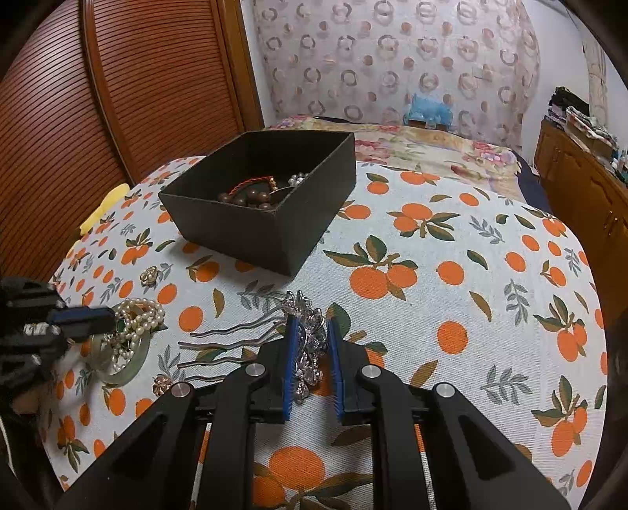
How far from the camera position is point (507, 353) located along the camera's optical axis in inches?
4.06

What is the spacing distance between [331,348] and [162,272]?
0.560 feet

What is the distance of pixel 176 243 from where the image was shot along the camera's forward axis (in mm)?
213

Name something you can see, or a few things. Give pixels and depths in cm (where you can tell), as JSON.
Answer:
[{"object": "black box", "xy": [274, 231], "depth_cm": 13.2}, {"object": "jade bangle", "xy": [134, 359]}, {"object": "silver hair comb", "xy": [307, 345], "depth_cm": 12.2}]

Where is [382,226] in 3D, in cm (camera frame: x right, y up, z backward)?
(5.6, 3.1, -18.7)

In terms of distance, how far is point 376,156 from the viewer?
903 mm

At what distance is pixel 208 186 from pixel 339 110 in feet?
6.622

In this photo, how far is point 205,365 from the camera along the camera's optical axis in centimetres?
12.9

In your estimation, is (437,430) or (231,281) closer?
(437,430)

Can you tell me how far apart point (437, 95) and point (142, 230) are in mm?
2037

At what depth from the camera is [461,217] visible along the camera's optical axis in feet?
0.598

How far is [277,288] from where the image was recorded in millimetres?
161

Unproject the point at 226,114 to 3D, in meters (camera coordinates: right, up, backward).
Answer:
(-0.461, 0.803, -1.056)

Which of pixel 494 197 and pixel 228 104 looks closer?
pixel 494 197

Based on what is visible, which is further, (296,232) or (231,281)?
(231,281)

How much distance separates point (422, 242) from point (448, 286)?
0.043 metres

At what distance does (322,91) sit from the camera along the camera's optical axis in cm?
168.2

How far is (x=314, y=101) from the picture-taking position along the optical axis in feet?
5.821
